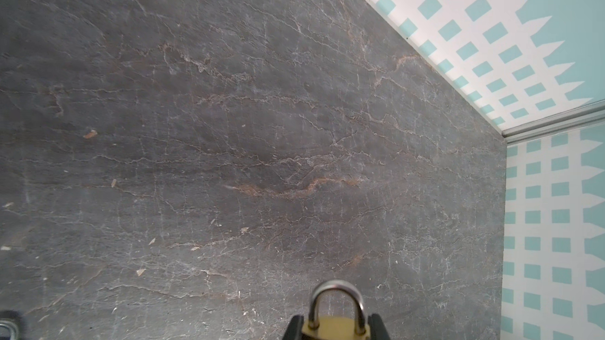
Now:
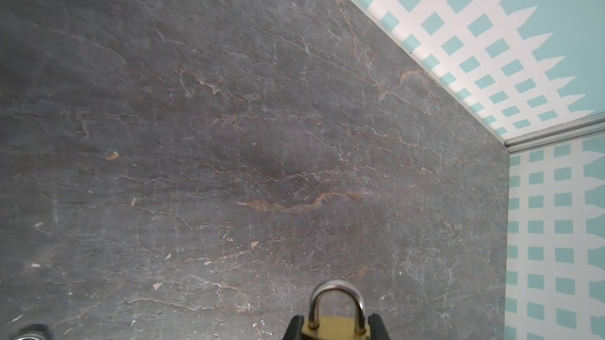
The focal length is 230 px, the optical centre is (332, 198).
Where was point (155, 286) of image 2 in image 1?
[138, 272]
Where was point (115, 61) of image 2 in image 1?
[91, 33]
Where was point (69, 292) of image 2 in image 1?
[44, 277]
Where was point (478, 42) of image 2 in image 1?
[476, 26]
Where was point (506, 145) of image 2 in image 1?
[504, 135]
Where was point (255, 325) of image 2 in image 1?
[246, 314]
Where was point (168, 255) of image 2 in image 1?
[152, 240]
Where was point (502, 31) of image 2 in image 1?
[501, 15]
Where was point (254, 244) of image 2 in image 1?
[244, 230]
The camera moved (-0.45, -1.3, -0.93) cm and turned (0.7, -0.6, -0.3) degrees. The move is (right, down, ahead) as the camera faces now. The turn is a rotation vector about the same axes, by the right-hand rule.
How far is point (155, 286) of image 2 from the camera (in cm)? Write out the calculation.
Same point in image 1: (138, 272)
Lens distortion: small
Corrected for the turn = (138, 272) rotated by (-0.7, 0.6, 0.3) degrees = (141, 273)
Parallax in x = 141 − 155 = -14 px
Pixels from centre = 141 − 332 = -191 px
Depth = (focal length × move right − pixels from centre × move ahead) / parallax = (230 × (-0.45) − (-191) × (-0.93)) / (-14) = (-103.5 − 177.63) / (-14) = -281.13 / (-14) = 20.1 cm
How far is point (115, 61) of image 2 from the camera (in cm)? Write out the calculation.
Same point in image 1: (91, 33)
Lens distortion: small, but non-square pixels can throw off triangulation
Depth ≈ 20.5 cm
